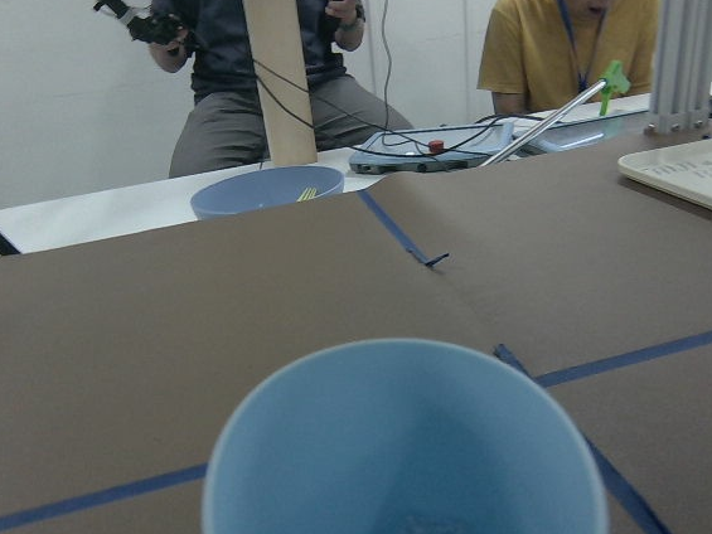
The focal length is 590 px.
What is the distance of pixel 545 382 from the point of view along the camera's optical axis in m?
0.311

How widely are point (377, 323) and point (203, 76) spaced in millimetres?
1365

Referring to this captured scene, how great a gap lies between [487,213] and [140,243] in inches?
13.63

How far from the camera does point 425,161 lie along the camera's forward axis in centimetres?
102.7

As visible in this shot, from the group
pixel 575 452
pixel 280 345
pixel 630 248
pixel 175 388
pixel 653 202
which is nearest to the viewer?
pixel 575 452

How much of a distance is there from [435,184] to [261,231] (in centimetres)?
20.1

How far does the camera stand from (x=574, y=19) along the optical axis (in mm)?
1564

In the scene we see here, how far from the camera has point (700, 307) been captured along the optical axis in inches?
14.06

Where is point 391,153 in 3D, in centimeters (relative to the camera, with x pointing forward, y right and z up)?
(108.7, 6.5, 21.1)

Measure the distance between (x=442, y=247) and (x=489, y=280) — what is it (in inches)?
2.93

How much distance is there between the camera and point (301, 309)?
0.423m

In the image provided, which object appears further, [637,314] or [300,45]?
[300,45]

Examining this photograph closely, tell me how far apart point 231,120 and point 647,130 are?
39.34 inches

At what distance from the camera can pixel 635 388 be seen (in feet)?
0.974

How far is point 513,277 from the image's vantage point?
0.426 m

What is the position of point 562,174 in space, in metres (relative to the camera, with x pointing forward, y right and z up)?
(0.626, 0.220, 0.099)

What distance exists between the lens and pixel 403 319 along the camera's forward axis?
391 millimetres

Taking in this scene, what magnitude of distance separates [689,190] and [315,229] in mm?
334

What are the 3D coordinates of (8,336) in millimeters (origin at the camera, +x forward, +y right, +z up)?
(444, -265, -53)

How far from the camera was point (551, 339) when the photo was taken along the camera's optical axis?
0.347 meters

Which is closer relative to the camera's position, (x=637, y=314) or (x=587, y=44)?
(x=637, y=314)

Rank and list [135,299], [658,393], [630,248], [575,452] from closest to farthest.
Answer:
1. [575,452]
2. [658,393]
3. [630,248]
4. [135,299]

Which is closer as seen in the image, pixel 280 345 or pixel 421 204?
pixel 280 345
